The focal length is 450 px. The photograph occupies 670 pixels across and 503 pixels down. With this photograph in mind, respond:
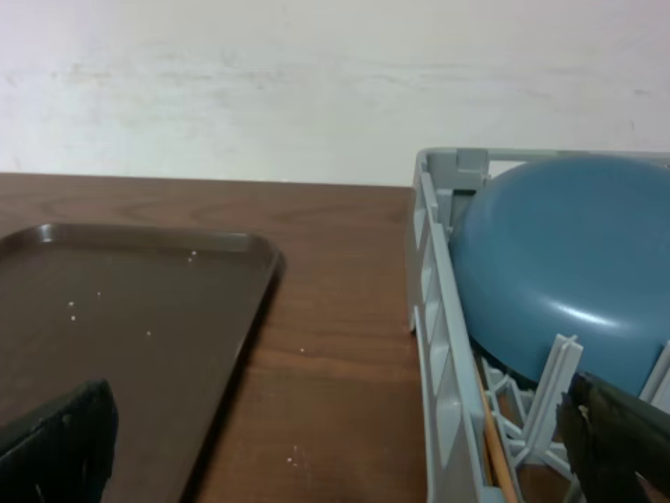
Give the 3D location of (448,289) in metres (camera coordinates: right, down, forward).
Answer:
(0.062, 0.021, 0.248)

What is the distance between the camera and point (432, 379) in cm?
25.5

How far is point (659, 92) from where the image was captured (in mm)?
520

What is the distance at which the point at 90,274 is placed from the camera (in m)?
0.432

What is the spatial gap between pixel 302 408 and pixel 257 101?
1.356 feet

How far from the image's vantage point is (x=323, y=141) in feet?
1.953

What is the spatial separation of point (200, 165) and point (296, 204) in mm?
165

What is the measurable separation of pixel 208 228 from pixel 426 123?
0.972 ft

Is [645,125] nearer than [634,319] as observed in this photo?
No

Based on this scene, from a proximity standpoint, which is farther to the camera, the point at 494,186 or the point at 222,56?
the point at 222,56

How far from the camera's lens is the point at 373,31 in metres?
0.522

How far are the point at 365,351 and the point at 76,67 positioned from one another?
20.96 inches

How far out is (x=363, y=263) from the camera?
45.5 cm

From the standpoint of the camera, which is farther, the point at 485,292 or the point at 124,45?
the point at 124,45

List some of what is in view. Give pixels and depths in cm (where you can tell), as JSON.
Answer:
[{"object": "chopstick", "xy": [494, 454]}, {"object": "dark-blue bowl", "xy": [614, 266], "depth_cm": 25.3}]

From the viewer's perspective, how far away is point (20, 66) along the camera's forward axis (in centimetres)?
58.8

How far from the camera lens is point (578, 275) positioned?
0.836ft

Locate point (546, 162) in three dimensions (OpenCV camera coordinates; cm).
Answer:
(15.6, -6.5, 33.3)
